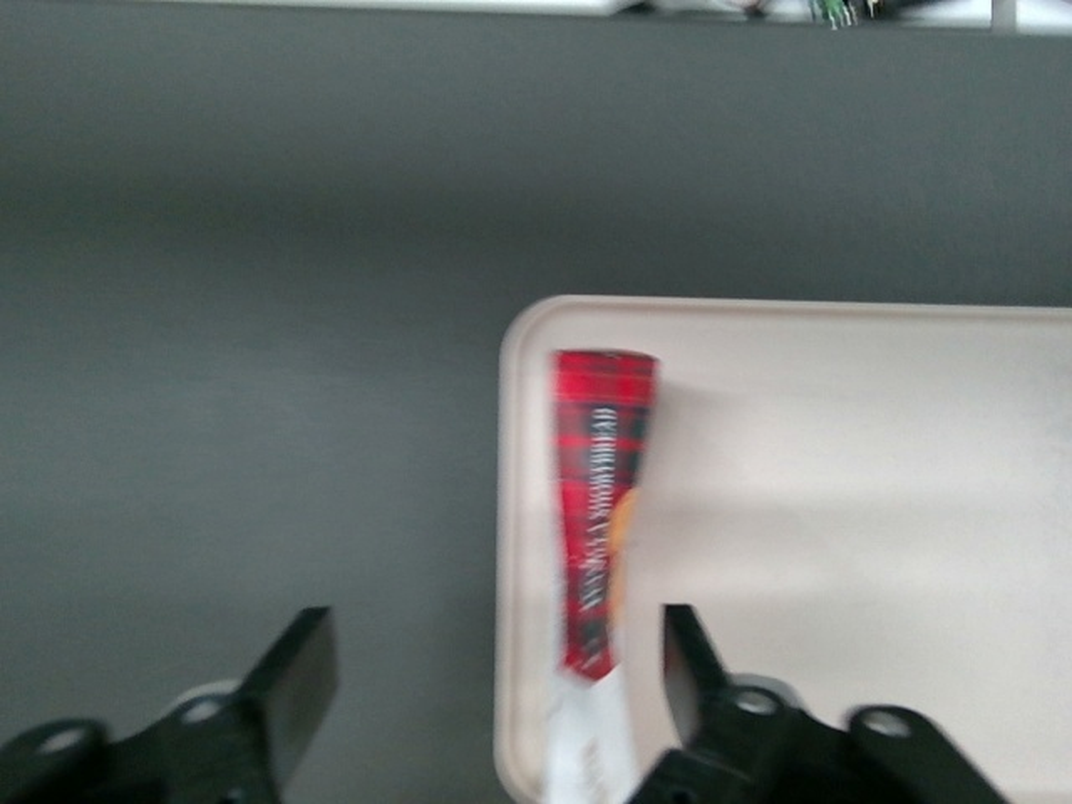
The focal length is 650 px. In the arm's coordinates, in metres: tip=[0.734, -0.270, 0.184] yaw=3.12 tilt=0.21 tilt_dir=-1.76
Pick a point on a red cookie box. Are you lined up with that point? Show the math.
Red cookie box: pixel (597, 503)
Going straight down, the gripper lands at: (503, 527)
Error right in the image: about 0.037 m
Error up in the image: about 0.022 m
Image right, in the arm's axes = (cos(yaw), sin(yaw)) = (cos(3.12), sin(3.12)) = (-1.000, 0.022)
Image up, in the arm's axes = (-sin(yaw), cos(yaw)) = (-0.022, -1.000)
Move = error right * image right + error up * image up = 0.037 * (-1.000, 0.022) + 0.022 * (-0.022, -1.000) = (-0.037, -0.021) m
Target = tip + move = (0.734, -0.270) + (-0.037, -0.021) = (0.697, -0.291) m
Length of the move = sqrt((-0.037)^2 + (-0.021)^2) = 0.043 m
Lined up (within 0.02 m)? 0.043 >= 0.02, so no
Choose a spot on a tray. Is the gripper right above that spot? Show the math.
Tray: pixel (873, 503)
Going straight down, the gripper lands at: (503, 527)
Error right in the image: about 0.195 m
Error up in the image: about 0.010 m
Image right, in the arm's axes = (cos(yaw), sin(yaw)) = (cos(3.12), sin(3.12)) = (-1.000, 0.022)
Image up, in the arm's axes = (-sin(yaw), cos(yaw)) = (-0.022, -1.000)
Move = error right * image right + error up * image up = 0.195 * (-1.000, 0.022) + 0.010 * (-0.022, -1.000) = (-0.195, -0.006) m
Target = tip + move = (0.734, -0.270) + (-0.195, -0.006) = (0.539, -0.276) m
Length of the move = sqrt((-0.195)^2 + (-0.006)^2) = 0.195 m
Lined up (within 0.02 m)? 0.195 >= 0.02, so no
